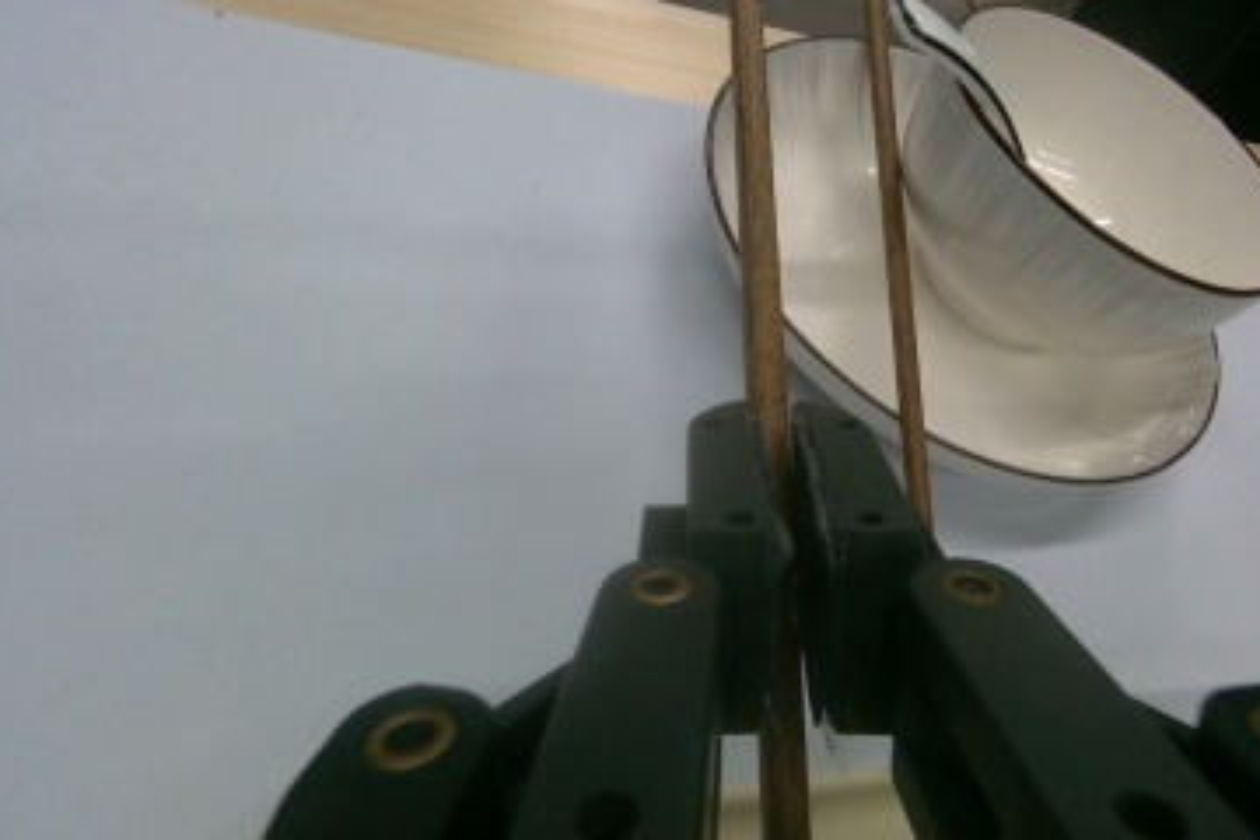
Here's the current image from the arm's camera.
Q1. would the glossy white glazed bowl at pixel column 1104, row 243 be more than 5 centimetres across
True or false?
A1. true

